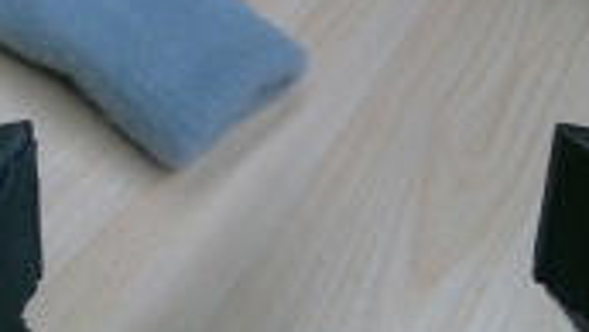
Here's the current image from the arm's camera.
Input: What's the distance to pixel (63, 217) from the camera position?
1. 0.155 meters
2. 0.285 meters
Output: 1.
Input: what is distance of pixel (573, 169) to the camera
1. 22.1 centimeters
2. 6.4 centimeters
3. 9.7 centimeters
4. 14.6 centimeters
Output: 3.
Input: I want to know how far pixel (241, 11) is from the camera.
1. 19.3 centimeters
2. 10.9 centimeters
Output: 1.
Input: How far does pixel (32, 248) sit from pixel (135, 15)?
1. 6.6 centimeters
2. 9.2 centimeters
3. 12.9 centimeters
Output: 2.
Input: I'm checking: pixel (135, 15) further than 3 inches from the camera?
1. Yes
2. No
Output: 1.
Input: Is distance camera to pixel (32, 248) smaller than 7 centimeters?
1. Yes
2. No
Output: 2.
